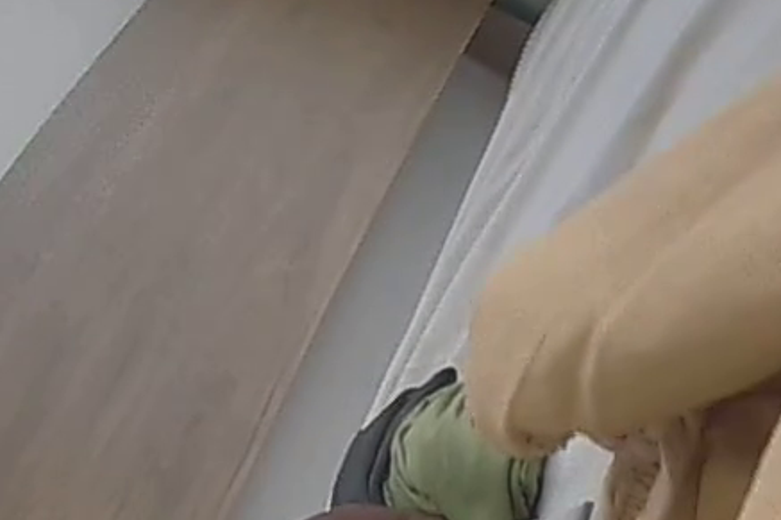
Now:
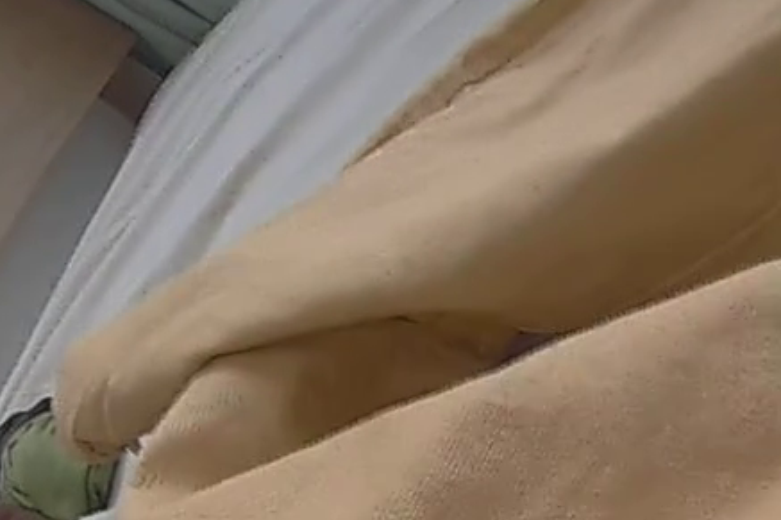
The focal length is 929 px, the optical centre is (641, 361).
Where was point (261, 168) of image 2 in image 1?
[707, 50]
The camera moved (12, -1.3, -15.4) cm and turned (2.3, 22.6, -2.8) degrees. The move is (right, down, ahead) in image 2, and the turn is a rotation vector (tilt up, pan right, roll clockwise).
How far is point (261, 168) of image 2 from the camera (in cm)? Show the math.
Match in image 1: (707, 50)
Lens distortion: too large to triangulate
Estimated depth ≈ 61.0 cm
